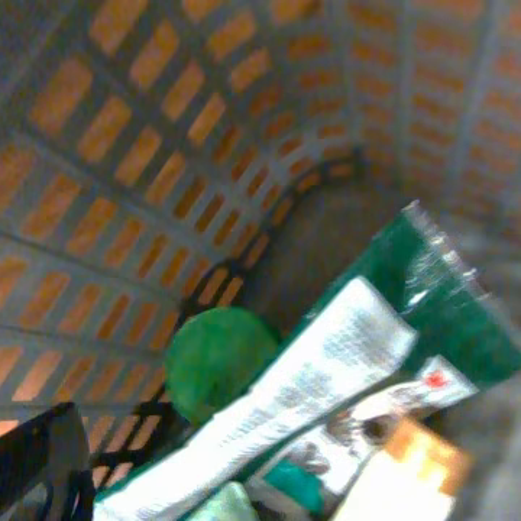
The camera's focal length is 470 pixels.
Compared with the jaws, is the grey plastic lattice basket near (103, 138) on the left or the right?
Left.
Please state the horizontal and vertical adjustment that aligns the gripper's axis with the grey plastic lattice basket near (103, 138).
0.086 metres left, 0.035 metres up.
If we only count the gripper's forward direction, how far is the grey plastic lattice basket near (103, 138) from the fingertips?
Approximately 0.115 metres.
